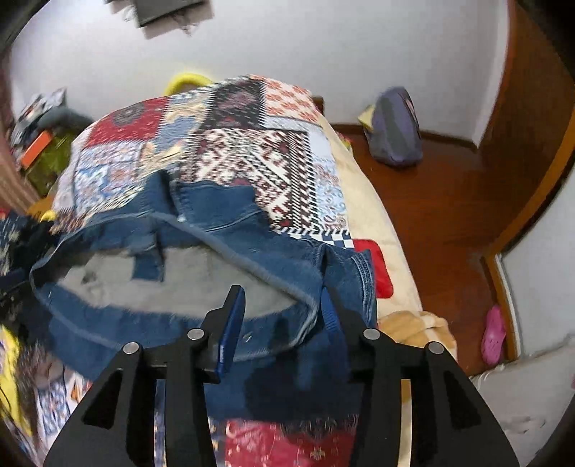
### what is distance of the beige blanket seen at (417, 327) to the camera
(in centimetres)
Along the camera's viewing axis, the beige blanket seen at (417, 327) is 20.3 cm out.

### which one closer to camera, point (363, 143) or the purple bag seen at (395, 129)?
Weighing point (363, 143) against the purple bag seen at (395, 129) for camera distance, the nearer is the purple bag seen at (395, 129).

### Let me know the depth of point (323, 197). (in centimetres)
Point (323, 197) appears at a camera distance of 34.8 cm.

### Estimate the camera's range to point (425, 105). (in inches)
Measured from the camera, point (425, 105) is 41.2 in away.

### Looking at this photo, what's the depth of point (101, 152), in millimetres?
The distance from the camera to point (101, 152) is 413 mm.

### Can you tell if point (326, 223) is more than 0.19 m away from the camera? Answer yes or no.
Yes.

